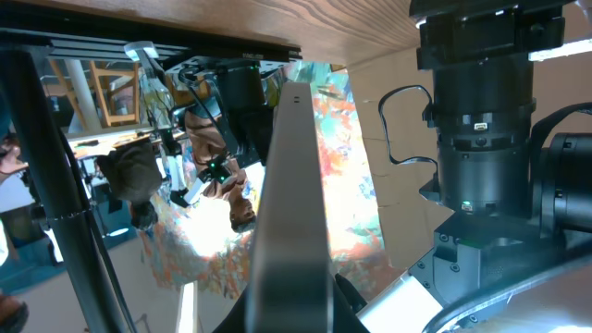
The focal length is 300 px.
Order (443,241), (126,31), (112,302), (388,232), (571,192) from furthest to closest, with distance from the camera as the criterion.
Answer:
1. (388,232)
2. (126,31)
3. (112,302)
4. (443,241)
5. (571,192)

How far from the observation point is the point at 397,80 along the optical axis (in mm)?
823

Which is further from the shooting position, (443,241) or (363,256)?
(363,256)

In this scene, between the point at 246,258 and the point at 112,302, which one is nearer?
the point at 112,302

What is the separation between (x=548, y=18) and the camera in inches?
5.93

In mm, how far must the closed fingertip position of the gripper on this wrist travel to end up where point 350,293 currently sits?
368

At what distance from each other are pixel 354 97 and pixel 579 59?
50.1 cm

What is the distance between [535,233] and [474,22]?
0.453 ft

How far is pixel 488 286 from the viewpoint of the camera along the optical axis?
7.94 inches

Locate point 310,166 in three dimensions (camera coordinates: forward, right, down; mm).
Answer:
(78, 4, 0)

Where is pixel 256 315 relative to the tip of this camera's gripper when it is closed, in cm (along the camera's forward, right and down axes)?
(-3.8, -0.7, -0.5)

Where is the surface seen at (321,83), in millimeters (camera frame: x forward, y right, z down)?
(2376, 197, -663)

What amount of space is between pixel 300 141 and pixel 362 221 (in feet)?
8.331

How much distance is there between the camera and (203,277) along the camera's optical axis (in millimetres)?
3511

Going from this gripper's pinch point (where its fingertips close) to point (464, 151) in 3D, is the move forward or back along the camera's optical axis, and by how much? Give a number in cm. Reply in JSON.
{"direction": "forward", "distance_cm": 10.1}

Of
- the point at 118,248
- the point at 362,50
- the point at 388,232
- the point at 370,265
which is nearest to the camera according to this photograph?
the point at 362,50

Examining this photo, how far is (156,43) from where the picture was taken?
11.95 inches

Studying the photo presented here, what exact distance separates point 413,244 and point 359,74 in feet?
1.770

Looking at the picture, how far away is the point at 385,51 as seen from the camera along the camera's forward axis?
751mm

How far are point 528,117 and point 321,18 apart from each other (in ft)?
0.909

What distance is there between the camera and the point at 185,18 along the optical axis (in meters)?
0.291

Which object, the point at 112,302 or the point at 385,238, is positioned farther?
the point at 385,238

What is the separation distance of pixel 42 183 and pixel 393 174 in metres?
0.817

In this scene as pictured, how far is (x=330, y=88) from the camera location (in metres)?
2.355

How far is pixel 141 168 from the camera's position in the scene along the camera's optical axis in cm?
191.9

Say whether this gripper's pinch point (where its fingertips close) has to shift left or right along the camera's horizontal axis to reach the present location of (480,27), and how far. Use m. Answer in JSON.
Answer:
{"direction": "right", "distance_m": 0.100}

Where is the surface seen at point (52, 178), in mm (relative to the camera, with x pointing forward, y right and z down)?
(237, -195, 9)
